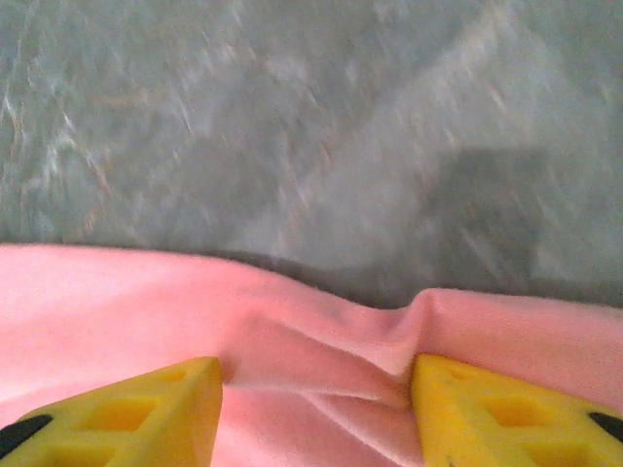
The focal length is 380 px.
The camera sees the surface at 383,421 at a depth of 9 centimeters.
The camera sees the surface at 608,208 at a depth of 8 centimeters.
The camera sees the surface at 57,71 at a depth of 13 centimeters.
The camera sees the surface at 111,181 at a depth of 12 centimeters.
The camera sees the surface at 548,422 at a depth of 6 centimeters.
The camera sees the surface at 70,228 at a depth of 13 centimeters.
